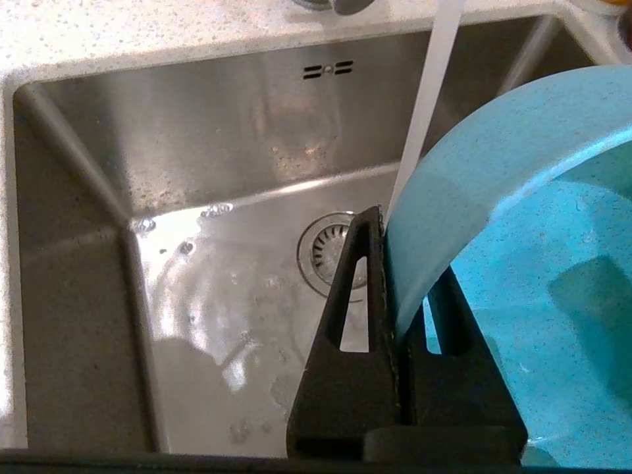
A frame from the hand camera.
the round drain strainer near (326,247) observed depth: 50 centimeters.
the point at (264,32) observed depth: 39 centimeters.
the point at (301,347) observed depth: 45 centimeters.
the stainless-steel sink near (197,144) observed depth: 44 centimeters.
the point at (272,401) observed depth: 42 centimeters.
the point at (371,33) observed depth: 40 centimeters.
